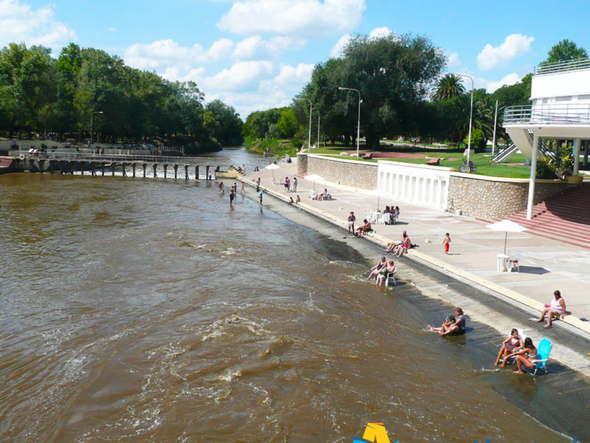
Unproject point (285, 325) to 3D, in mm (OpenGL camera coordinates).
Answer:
(-303, -3239, -15482)

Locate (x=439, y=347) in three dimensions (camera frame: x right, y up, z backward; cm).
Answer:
(408, -356, -1395)

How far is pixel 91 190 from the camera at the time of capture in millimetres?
55622

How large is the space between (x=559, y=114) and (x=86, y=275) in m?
25.7

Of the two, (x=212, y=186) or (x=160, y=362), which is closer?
(x=160, y=362)

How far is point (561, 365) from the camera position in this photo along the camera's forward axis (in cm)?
1225

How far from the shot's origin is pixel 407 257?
2342cm

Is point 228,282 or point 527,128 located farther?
point 527,128

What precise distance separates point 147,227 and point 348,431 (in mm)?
25278

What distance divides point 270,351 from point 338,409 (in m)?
3.28

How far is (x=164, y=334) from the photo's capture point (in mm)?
14781

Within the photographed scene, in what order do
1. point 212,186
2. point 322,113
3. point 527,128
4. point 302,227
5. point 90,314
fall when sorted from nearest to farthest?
1. point 90,314
2. point 527,128
3. point 302,227
4. point 212,186
5. point 322,113

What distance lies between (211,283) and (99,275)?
498cm

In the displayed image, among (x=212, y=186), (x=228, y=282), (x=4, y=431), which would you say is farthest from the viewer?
(x=212, y=186)

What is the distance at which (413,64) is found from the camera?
72070 millimetres

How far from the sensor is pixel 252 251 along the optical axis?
26.0 meters

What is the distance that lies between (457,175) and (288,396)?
2683cm

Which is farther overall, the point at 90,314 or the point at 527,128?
the point at 527,128

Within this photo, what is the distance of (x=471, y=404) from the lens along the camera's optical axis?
10.9 metres

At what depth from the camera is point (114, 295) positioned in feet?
60.3

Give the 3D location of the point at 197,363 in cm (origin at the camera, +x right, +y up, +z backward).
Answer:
(-251, -367, -1292)

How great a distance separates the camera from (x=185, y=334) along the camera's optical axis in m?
14.7

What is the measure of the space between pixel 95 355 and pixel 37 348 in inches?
69.5
